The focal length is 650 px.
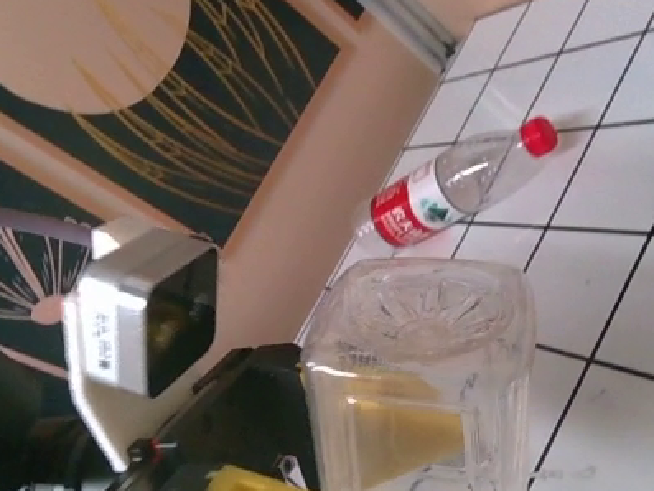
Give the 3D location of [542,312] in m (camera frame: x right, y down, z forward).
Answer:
(0.164, 0.051, 0.485)

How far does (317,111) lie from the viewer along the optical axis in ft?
2.820

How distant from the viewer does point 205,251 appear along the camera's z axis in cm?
21.2

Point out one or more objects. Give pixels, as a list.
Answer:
- square clear bottle (429, 373)

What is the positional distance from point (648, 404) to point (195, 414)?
11.31 inches

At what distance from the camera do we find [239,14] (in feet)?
2.659

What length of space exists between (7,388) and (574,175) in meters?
0.456

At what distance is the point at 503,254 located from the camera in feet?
1.835

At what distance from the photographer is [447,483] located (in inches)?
6.89

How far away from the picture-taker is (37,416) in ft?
0.810

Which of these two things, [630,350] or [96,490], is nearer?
[96,490]

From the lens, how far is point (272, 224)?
837mm

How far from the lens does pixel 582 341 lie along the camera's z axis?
0.440 metres

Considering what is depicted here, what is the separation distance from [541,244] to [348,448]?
392 millimetres

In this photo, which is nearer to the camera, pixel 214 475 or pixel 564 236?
pixel 214 475

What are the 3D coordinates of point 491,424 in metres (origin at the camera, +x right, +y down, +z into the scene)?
(0.043, 0.046, 0.164)

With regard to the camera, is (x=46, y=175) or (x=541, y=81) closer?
(x=541, y=81)

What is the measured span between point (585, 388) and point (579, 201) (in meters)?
0.168
